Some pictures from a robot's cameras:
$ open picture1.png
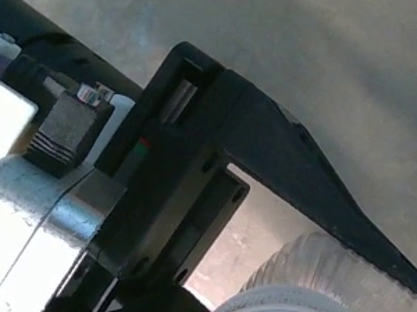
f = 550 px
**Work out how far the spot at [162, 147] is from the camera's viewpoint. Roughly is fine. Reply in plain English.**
The spot at [162, 147] has a depth from the camera of 6 inches.

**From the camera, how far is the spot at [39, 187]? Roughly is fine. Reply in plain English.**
The estimated depth of the spot at [39, 187] from the camera is 4 inches.

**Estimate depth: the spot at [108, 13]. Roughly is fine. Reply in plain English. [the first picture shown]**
Measured from the camera, the spot at [108, 13] is 15 inches away.

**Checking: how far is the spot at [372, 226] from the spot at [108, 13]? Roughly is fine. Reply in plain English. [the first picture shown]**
Straight-line distance, the spot at [372, 226] to the spot at [108, 13]: 11 inches.

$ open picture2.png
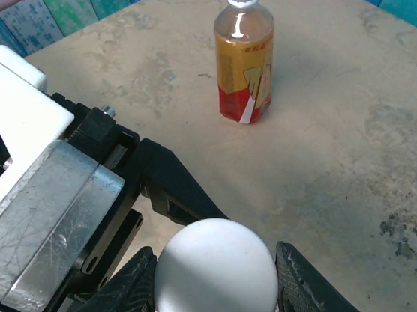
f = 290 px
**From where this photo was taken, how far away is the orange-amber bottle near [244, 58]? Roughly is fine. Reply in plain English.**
Relative to the camera, the orange-amber bottle near [244, 58] sits at a depth of 12 inches.

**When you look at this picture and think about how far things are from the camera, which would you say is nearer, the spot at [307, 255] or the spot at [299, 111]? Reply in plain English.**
Comparing the spot at [307, 255] with the spot at [299, 111], the nearer to the camera is the spot at [307, 255].

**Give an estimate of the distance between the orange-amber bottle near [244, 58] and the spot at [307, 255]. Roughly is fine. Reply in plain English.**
The actual distance between the orange-amber bottle near [244, 58] and the spot at [307, 255] is close to 9 inches.

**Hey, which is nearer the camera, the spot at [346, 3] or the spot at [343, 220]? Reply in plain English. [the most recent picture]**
Measured from the camera, the closer of the spot at [346, 3] and the spot at [343, 220] is the spot at [343, 220].

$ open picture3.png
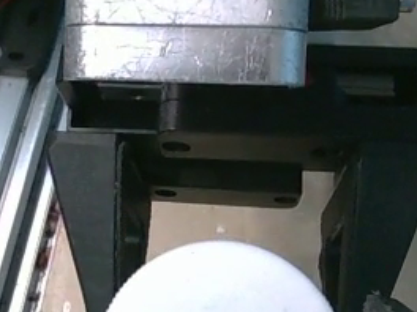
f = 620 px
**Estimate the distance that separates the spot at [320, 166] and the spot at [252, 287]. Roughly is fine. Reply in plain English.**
The Euclidean distance from the spot at [320, 166] to the spot at [252, 287] measures 3 inches.

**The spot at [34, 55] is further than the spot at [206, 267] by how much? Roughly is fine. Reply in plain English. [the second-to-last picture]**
The extra depth of the spot at [34, 55] over the spot at [206, 267] is 18 inches.

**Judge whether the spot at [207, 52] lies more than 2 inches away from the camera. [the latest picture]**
Yes.

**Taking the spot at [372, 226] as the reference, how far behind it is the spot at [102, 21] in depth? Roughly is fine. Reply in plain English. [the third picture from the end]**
The depth of the spot at [102, 21] exceeds that of the spot at [372, 226] by 9 inches.

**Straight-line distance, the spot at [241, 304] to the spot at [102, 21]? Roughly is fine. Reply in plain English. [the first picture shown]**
The spot at [241, 304] and the spot at [102, 21] are 13 inches apart.

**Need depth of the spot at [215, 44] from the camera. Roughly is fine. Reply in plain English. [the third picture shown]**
The camera sees the spot at [215, 44] at a depth of 4 inches.

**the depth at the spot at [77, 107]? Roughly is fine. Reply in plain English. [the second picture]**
In camera coordinates, the spot at [77, 107] has a depth of 4 inches.

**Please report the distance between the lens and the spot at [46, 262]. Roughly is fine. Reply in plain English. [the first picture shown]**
The distance between the lens and the spot at [46, 262] is 4 inches.

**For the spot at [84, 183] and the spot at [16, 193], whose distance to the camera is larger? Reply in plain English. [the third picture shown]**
Comparing the spot at [16, 193] and the spot at [84, 183], the more distant object is the spot at [16, 193].

